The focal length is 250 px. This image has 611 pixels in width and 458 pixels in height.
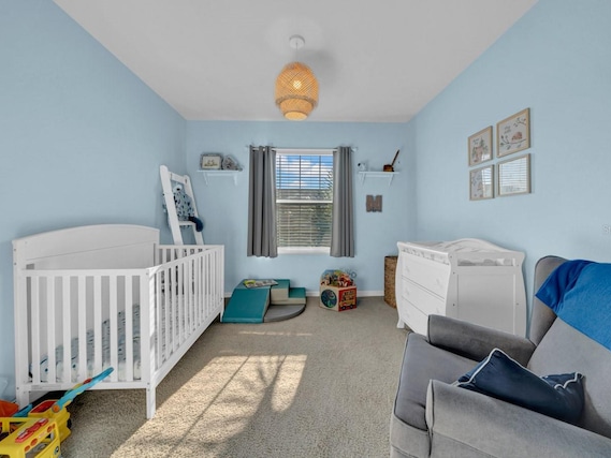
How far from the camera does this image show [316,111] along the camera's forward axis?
2.96m

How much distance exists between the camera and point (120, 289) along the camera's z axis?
6.60ft

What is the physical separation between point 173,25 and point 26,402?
238 cm

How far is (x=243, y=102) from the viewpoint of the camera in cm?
276

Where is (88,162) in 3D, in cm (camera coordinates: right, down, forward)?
(-156, -48, 183)

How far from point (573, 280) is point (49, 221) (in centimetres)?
272

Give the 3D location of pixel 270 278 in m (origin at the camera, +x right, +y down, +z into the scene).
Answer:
(-0.46, 0.64, 3.30)

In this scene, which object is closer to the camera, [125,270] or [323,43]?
[125,270]

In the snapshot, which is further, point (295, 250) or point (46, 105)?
point (295, 250)

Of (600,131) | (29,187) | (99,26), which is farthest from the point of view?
(99,26)

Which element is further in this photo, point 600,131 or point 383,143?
point 383,143

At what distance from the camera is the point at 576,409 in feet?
2.50

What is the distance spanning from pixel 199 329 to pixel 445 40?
2.87m

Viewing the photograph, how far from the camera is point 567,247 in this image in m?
1.40

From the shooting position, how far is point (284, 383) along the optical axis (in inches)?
63.4

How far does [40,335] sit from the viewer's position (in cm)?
140

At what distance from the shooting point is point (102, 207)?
1970 millimetres

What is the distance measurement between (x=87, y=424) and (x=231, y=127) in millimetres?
2999

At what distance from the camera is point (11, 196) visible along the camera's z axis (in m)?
1.34

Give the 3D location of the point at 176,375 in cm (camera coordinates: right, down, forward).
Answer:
(-86, 98, 169)

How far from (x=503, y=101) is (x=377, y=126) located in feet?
5.22

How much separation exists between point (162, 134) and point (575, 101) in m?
3.29

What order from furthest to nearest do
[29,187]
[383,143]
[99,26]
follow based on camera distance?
[383,143] → [99,26] → [29,187]
